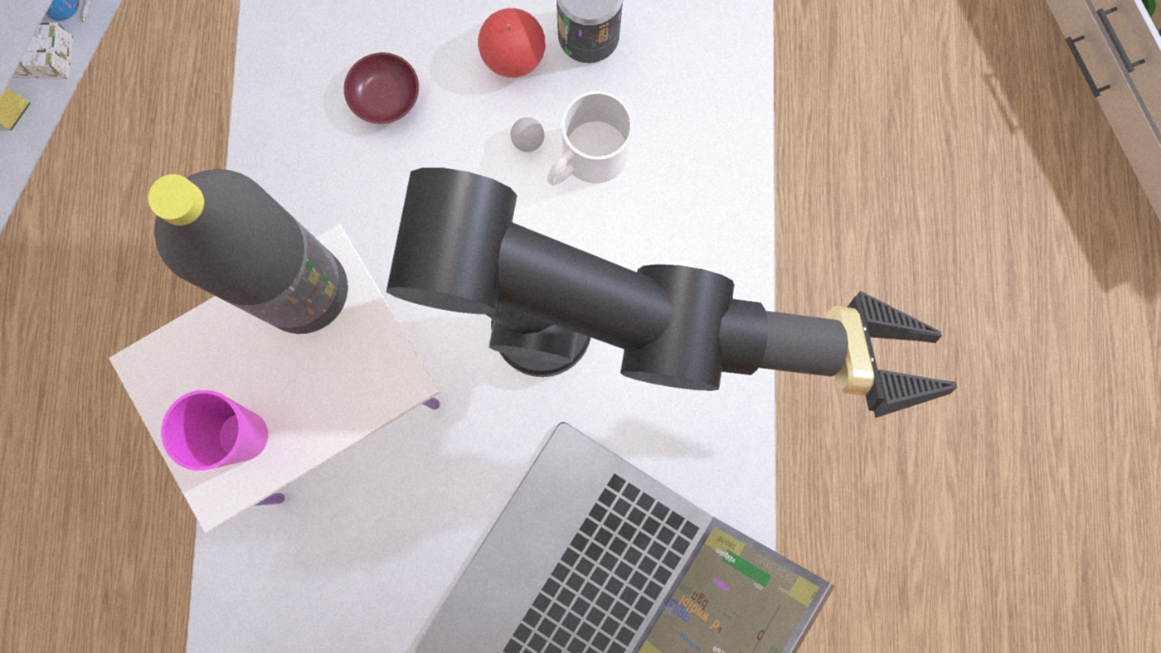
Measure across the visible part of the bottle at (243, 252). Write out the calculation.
Real size ≈ 8.5 cm
Opposite edges: (220, 298), (272, 198)
Apparent size = √((272 - 220)² + (298 - 198)²) = 113 px
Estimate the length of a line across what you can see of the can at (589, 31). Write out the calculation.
Real size ≈ 7.0 cm
Opposite edges: (557, 31), (619, 31)
Apparent size = 619 - 557 = 62 px
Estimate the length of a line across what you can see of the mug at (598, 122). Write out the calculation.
Real size ≈ 10.1 cm
Opposite edges: (584, 180), (607, 92)
Apparent size = √((607 - 584)² + (180 - 92)²) = 91 px
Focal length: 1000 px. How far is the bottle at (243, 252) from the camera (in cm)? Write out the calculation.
Depth = focal length · real size / apparent size = 1000 · 8.5 / 113 = 75.2 cm
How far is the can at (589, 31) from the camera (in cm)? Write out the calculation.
Depth = focal length · real size / apparent size = 1000 · 7.0 / 62 = 112.9 cm
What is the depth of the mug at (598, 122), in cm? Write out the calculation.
Depth = focal length · real size / apparent size = 1000 · 10.1 / 91 = 111.0 cm
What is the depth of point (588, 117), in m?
1.160
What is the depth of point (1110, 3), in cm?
187.2
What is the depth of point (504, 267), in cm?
76.3
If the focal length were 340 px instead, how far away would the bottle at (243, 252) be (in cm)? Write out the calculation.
Depth = focal length · real size / apparent size = 340 · 8.5 / 113 = 25.6 cm
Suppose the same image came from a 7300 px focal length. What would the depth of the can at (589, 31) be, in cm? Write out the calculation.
Depth = focal length · real size / apparent size = 7300 · 7.0 / 62 = 824.2 cm
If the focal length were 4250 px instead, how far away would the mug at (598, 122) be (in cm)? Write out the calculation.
Depth = focal length · real size / apparent size = 4250 · 10.1 / 91 = 471.7 cm
